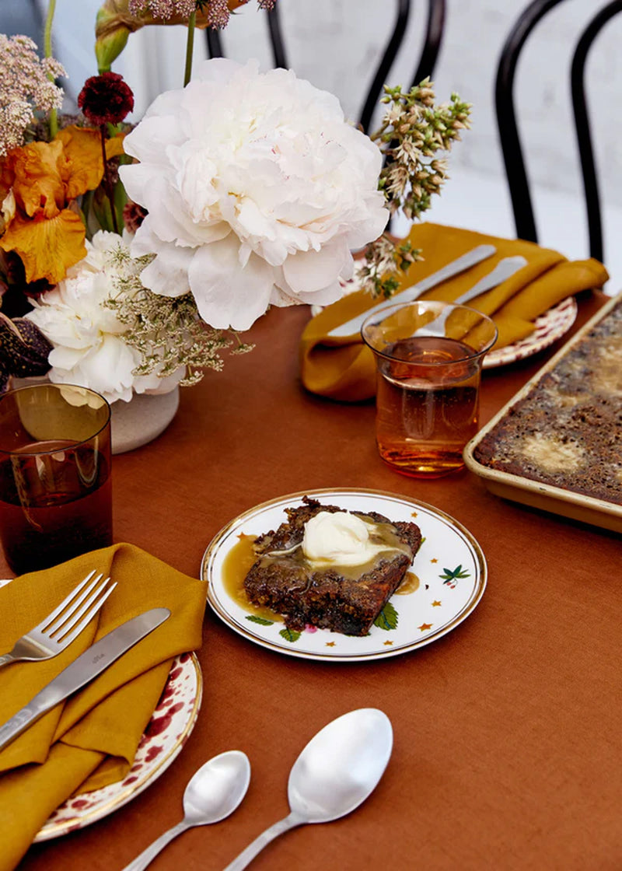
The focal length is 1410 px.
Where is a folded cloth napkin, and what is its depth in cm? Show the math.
Position in the image: (438, 249)
Edge pixels: (299, 359), (592, 260)
Apparent span = sqrt((592 - 299)^2 + (359 - 260)^2) = 309 px
True span ≈ 24.5 cm
Depth = focal length * true span / apparent span = 1410 * 24.5 / 309 = 111.8 cm
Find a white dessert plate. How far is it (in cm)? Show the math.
Position in the image: (400, 617)
Edge pixels: (209, 585), (486, 575)
Apparent span = sqrt((486 - 209)^2 + (585 - 575)^2) = 277 px
True span ≈ 16.2 cm
Depth = focal length * true span / apparent span = 1410 * 16.2 / 277 = 82.5 cm
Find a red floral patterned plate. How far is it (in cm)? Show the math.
Position in the image: (146, 754)
Edge pixels: (47, 840), (202, 680)
Apparent span = sqrt((202 - 47)^2 + (840 - 680)^2) = 223 px
True span ≈ 11.4 cm
Depth = focal length * true span / apparent span = 1410 * 11.4 / 223 = 72.1 cm
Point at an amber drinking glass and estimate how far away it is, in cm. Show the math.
Position in the image: (428, 383)
Edge pixels: (421, 477), (433, 302)
Apparent span = sqrt((433 - 421)^2 + (477 - 302)^2) = 175 px
True span ≈ 11.7 cm
Depth = focal length * true span / apparent span = 1410 * 11.7 / 175 = 94.3 cm
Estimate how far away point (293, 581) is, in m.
0.797
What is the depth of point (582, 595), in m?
0.838
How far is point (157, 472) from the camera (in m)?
0.960
